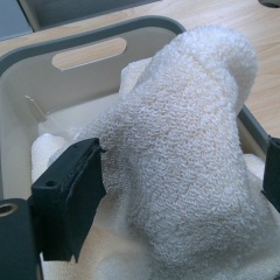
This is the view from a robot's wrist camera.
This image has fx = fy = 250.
Measured from the camera, the point at x=54, y=37 sits behind the point at x=274, y=112 by 11.6 centimeters.
From the viewpoint of this photo, the point at x=228, y=50 is 10.2 centimeters away.
The depth of the white terry towel at x=185, y=158 is 8.5 centimeters.
